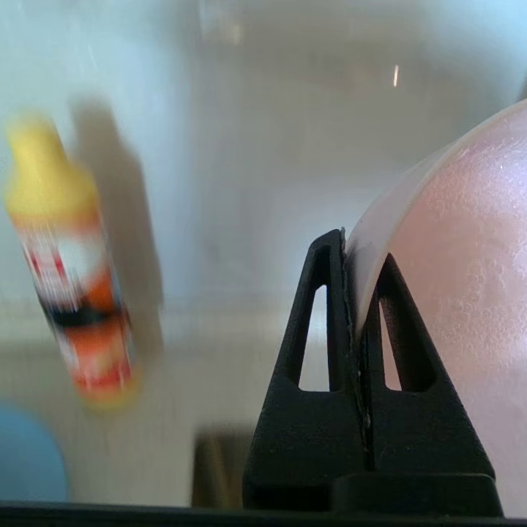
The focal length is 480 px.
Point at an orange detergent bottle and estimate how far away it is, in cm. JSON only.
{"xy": [52, 196], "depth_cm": 30.4}
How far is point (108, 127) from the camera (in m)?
0.374
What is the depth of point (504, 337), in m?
0.191
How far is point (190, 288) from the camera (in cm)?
48.1
